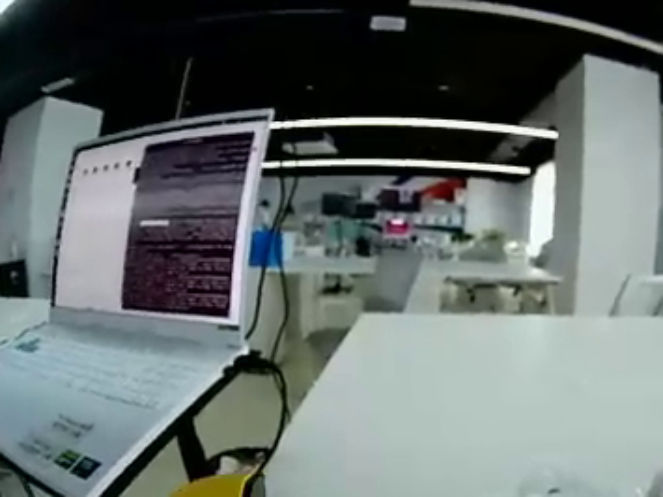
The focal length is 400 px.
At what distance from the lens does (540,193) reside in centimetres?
449.2

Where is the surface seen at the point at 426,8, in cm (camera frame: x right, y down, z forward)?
(52.0, -177.2, 246.8)

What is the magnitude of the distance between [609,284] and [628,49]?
1.918 m

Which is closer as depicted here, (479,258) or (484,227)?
(479,258)

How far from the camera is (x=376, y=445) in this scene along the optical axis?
41.9cm

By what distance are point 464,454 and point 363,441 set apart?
0.122 metres

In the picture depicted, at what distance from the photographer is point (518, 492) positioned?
291 millimetres

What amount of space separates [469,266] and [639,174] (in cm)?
149.9

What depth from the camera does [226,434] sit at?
6.283ft

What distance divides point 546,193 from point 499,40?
235.6cm

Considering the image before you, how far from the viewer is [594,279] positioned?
2.371 metres

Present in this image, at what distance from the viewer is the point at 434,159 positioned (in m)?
5.665

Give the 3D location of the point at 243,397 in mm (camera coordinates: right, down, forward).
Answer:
(-627, 918, 2435)

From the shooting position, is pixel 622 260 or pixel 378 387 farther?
pixel 622 260

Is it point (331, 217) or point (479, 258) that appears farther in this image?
point (331, 217)

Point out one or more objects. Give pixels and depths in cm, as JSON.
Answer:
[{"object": "open laptop", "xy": [146, 286], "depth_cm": 41.2}]

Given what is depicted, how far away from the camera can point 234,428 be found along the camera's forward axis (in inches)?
78.25

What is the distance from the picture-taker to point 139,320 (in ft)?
1.335
